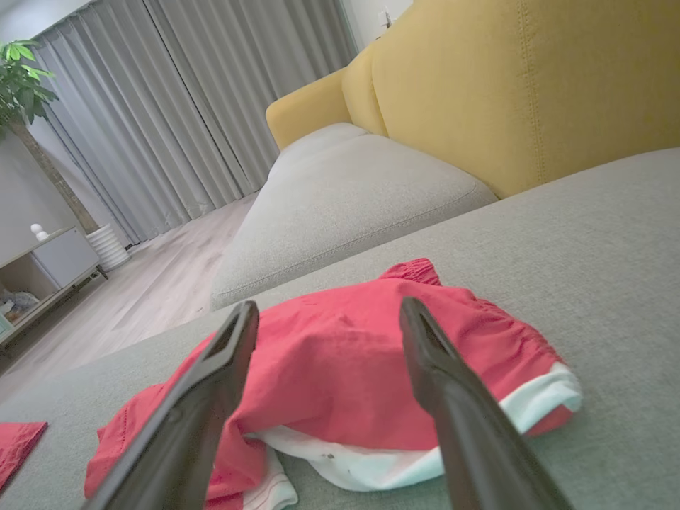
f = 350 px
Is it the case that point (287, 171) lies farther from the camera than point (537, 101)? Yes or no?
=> yes
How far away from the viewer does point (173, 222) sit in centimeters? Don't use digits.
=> three hundred sixty-four centimetres
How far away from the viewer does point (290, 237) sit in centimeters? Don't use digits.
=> sixty-five centimetres
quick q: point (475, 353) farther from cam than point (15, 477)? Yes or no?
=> no
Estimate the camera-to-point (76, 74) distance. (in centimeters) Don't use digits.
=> three hundred nine centimetres
